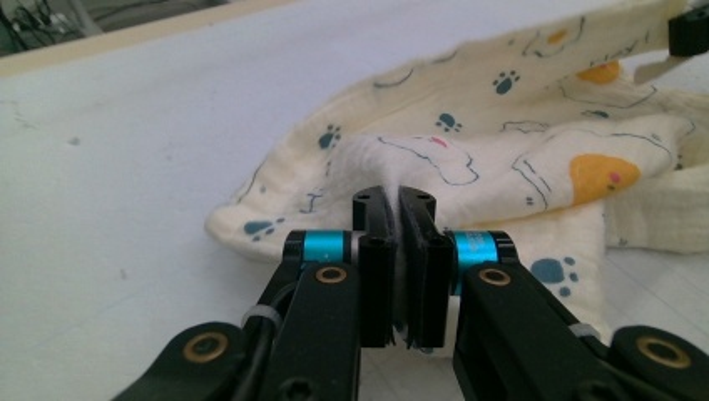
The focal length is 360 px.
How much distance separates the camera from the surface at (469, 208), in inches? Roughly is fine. 5 inches
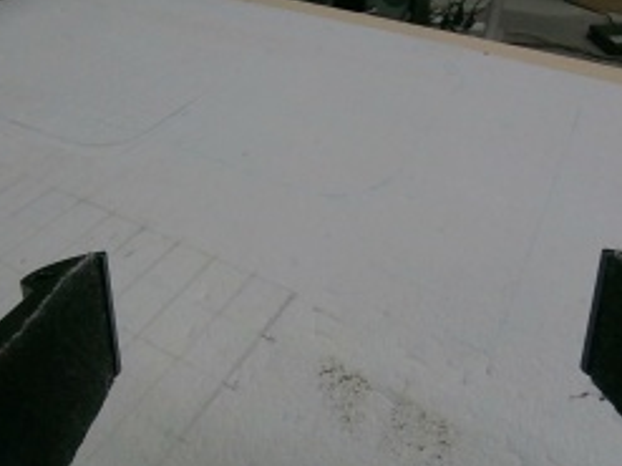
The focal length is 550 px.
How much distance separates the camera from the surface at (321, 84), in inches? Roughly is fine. 14 inches
